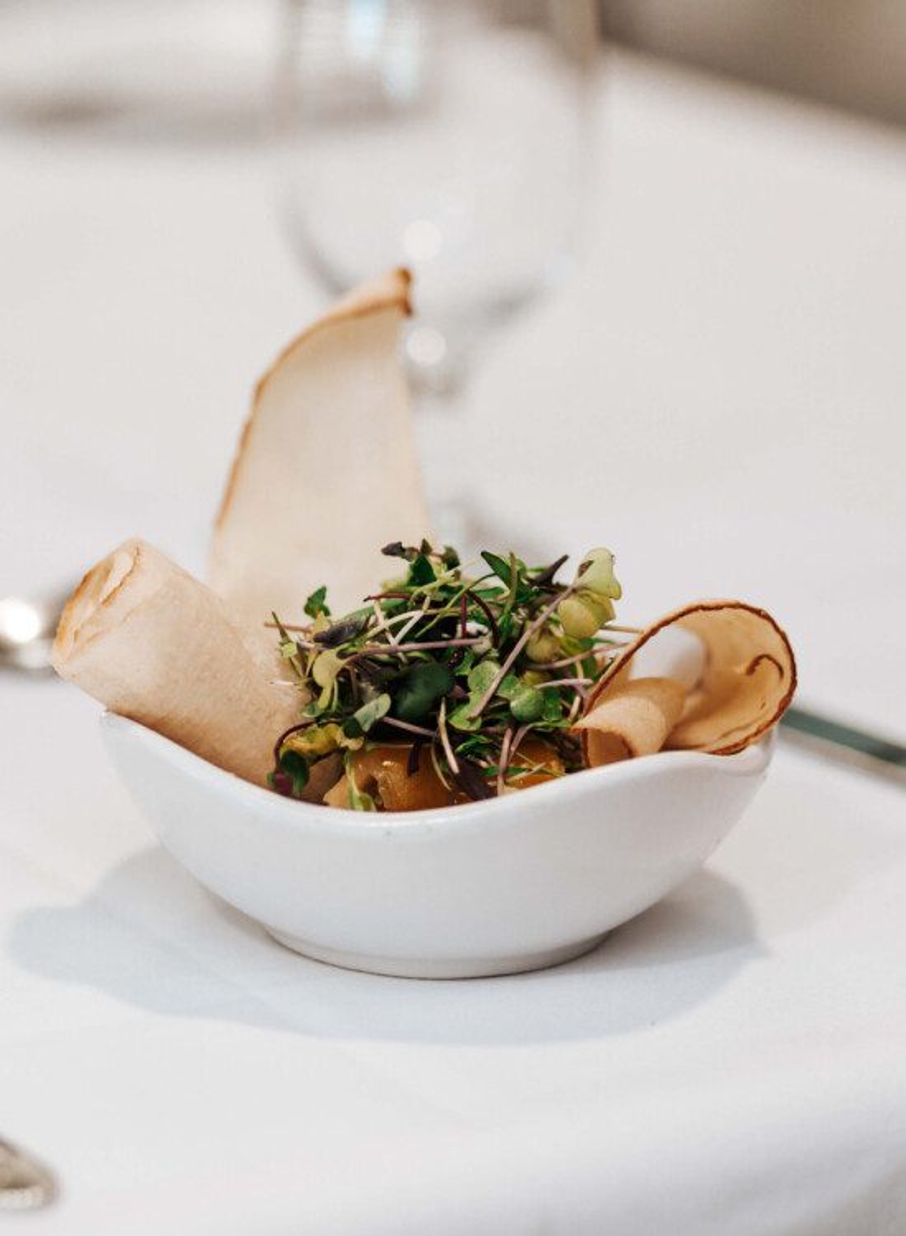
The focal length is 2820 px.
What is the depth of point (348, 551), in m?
0.616
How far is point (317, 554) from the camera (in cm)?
61.3
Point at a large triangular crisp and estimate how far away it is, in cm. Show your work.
Position in the image: (322, 465)
Opposite edges: (262, 620), (387, 274)
Span in the image = sqrt((387 - 262)^2 + (620 - 274)^2) = 368 px
True span: about 8.0 cm
Distance from the camera = focal length * true span / span in the image = 2820 * 8.0 / 368 = 61.3 cm
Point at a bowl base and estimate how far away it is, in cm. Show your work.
Position in the image: (438, 964)
Opposite edges: (270, 935), (597, 945)
Span in the image = sqrt((597 - 270)^2 + (945 - 935)^2) = 327 px
True span: about 6.1 cm
Distance from the camera = focal length * true span / span in the image = 2820 * 6.1 / 327 = 52.6 cm
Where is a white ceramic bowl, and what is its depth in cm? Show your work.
Position in the image: (443, 857)
Opposite edges: (167, 847), (705, 857)
Span in the image = sqrt((705 - 167)^2 + (857 - 847)^2) = 538 px
True span: about 9.9 cm
Distance from the camera = focal length * true span / span in the image = 2820 * 9.9 / 538 = 51.9 cm
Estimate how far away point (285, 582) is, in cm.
61.0
